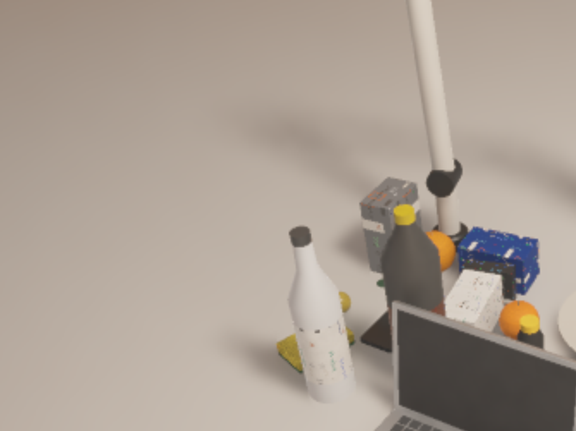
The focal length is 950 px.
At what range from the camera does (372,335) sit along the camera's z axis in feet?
5.269

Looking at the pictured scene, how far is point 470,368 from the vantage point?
1.312 metres

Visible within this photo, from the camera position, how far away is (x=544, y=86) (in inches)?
90.46

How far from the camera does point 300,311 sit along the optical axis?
1.409m

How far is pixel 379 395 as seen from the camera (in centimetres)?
149.1

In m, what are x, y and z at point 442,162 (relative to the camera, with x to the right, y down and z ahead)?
(0.274, -0.096, 1.687)

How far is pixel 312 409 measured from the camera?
1.495 meters

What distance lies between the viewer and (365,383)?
4.990 ft

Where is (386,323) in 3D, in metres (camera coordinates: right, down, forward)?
(0.167, 0.185, 1.626)

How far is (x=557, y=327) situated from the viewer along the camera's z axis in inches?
60.83

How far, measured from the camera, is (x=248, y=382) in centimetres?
158.0
